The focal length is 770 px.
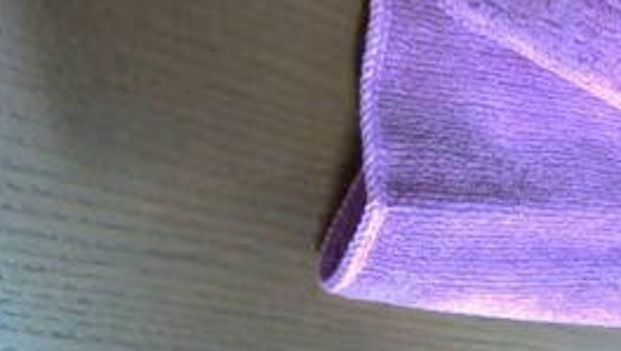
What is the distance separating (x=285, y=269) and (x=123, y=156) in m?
0.05

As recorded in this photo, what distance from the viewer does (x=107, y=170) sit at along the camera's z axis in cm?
19.1

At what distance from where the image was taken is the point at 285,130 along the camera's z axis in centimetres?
20.4

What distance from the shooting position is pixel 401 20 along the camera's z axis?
0.659 ft

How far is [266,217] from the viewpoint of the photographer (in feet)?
0.69

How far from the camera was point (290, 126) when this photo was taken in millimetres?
204

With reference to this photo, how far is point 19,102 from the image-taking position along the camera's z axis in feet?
0.59

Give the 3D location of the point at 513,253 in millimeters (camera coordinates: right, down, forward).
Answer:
(61, 24, 226)

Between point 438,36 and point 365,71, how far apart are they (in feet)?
0.07

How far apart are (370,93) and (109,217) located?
0.07m

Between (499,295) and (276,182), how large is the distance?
0.255ft

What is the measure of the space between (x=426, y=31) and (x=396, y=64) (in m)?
0.01

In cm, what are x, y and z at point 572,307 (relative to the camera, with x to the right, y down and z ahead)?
(8.5, 4.3, 24.0)

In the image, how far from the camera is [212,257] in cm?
20.7

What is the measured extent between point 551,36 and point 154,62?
109 mm

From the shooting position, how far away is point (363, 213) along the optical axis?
8.12 inches

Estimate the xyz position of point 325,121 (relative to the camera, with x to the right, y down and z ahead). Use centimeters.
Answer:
(0.5, -1.5, 20.7)

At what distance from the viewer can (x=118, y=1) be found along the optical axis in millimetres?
181
